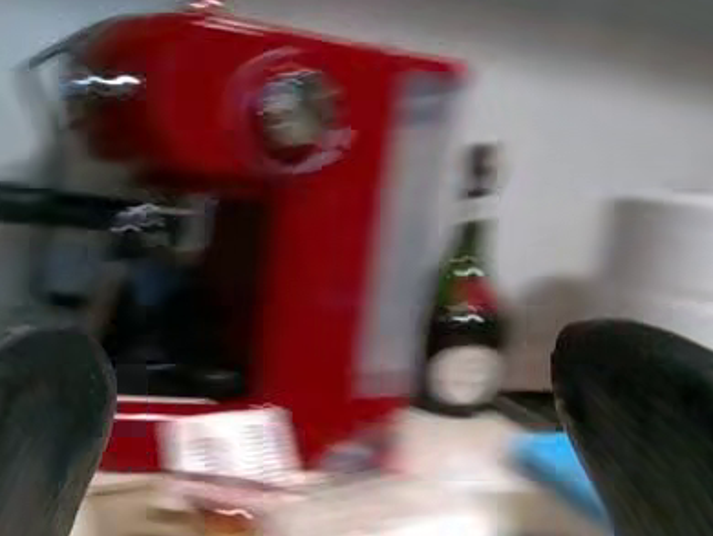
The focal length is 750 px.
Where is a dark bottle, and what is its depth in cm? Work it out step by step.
Location: (468, 330)
Edges: (455, 414), (495, 148)
Size in pixels = sqrt((495 - 455)^2 + (414 - 148)^2) = 269 px
True size ≈ 23.3 cm
Depth = focal length * true size / size in pixels = 750 * 23.3 / 269 = 65.0 cm
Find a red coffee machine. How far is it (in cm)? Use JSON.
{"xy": [200, 119], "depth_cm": 40.1}
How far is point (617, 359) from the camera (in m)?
0.09
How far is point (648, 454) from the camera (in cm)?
7.7
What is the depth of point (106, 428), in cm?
10.0
